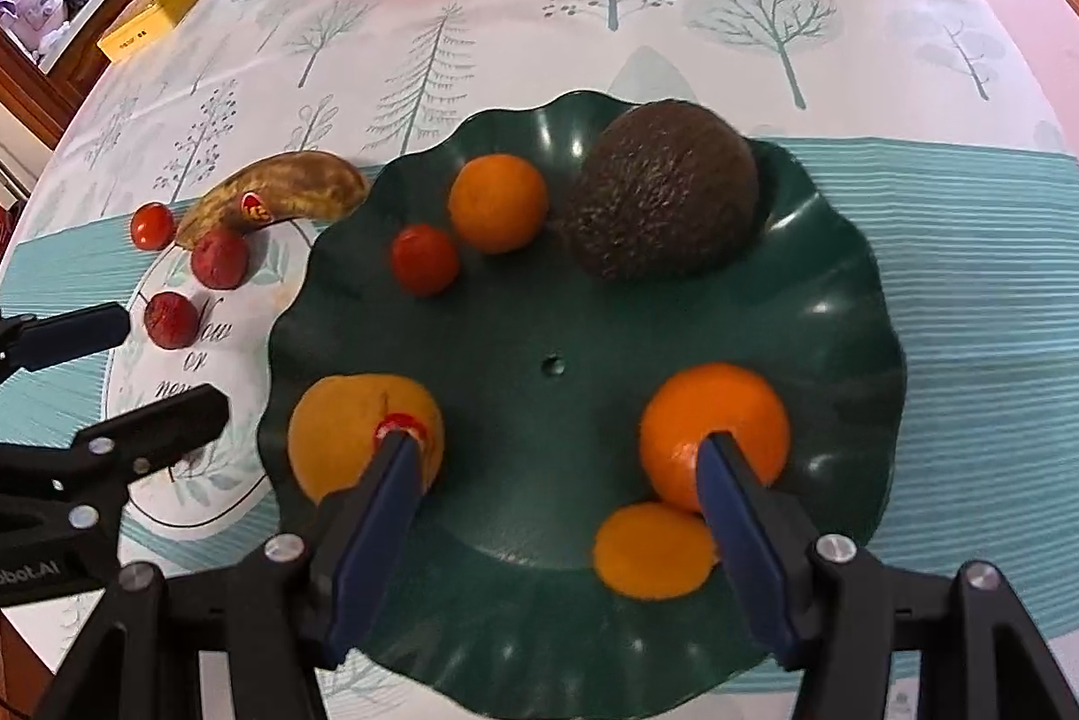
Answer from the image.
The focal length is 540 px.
By my estimate, the small red apple located at (224, 254) is 25.1 cm from the camera.
The physical width of the red fruit located at (425, 267) comes out to 2.8 cm.
The range from the camera to the dark green leaf dish is 20.0 cm.
The red fruit located at (425, 267) has a depth from the camera of 21.1 cm.
